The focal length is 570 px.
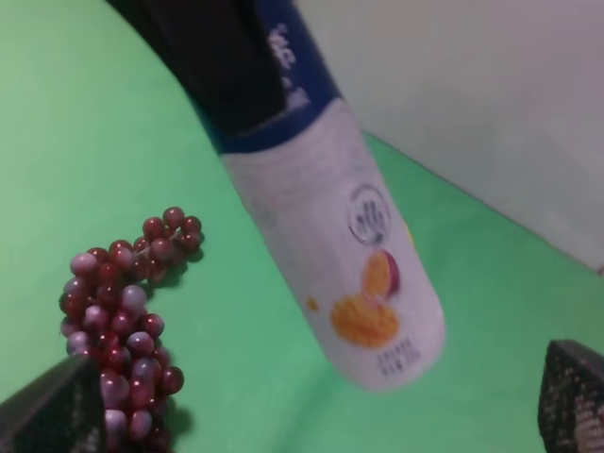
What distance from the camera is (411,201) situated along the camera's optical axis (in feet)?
1.920

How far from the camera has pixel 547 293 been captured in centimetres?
53.1

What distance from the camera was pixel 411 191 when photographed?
595mm

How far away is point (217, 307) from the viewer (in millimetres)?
462

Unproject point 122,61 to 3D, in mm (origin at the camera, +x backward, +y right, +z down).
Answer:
(-691, -214, -203)

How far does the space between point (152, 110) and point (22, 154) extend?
14.2cm

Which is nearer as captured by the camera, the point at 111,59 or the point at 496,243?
the point at 496,243

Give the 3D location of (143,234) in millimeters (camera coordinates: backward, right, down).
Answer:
(-473, -129, 3)

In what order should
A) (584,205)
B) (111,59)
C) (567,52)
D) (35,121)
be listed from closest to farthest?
1. (567,52)
2. (584,205)
3. (35,121)
4. (111,59)

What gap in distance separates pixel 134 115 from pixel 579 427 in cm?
59.4

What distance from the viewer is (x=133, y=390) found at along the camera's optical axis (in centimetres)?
34.3

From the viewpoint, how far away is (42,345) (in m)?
0.425

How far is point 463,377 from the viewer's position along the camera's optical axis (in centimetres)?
45.5

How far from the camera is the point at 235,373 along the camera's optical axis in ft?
1.394

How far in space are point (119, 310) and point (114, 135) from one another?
0.260 metres

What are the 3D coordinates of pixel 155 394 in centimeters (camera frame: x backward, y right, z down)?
(-37.3, -9.4, 10.7)

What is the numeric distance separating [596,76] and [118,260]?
0.402m

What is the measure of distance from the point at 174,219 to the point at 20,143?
204mm

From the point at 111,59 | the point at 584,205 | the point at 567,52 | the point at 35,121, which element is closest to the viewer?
the point at 567,52

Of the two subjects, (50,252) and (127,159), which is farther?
(127,159)

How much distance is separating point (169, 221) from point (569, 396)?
1.367ft

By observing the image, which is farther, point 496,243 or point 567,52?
point 496,243

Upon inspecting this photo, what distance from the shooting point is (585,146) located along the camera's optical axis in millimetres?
495
